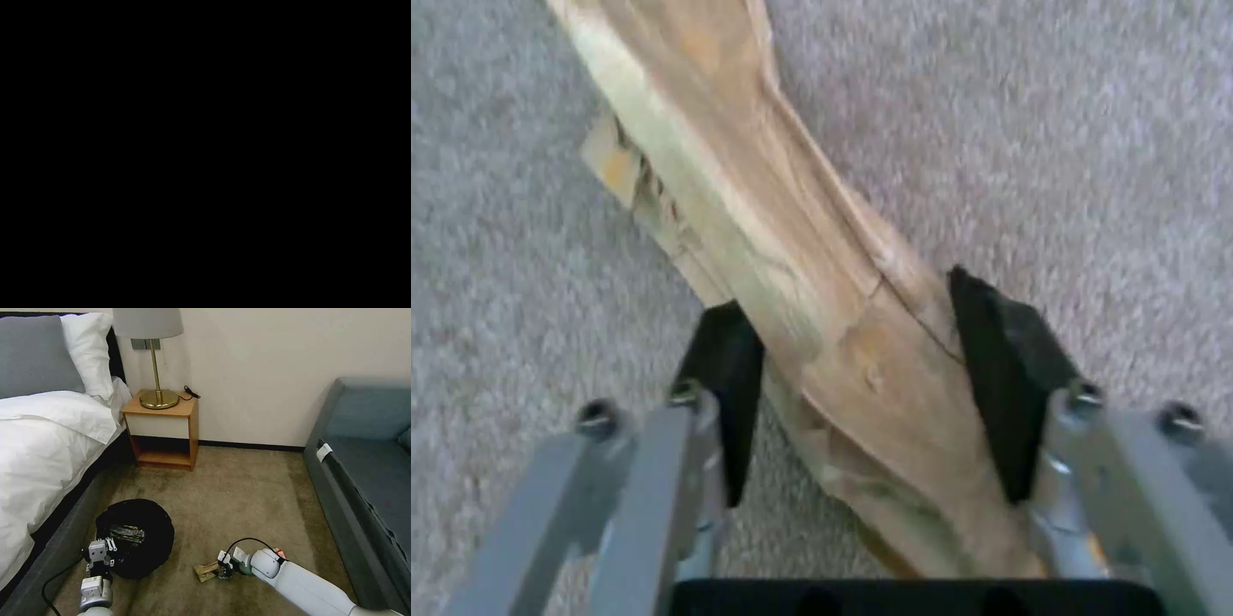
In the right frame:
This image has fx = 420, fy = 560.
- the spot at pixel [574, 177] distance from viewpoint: 13.5 cm
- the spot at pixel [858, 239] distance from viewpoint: 11.5 cm
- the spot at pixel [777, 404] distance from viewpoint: 11.8 cm
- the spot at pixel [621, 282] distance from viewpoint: 13.2 cm
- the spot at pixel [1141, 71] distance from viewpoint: 15.2 cm
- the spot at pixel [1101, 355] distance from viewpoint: 13.8 cm
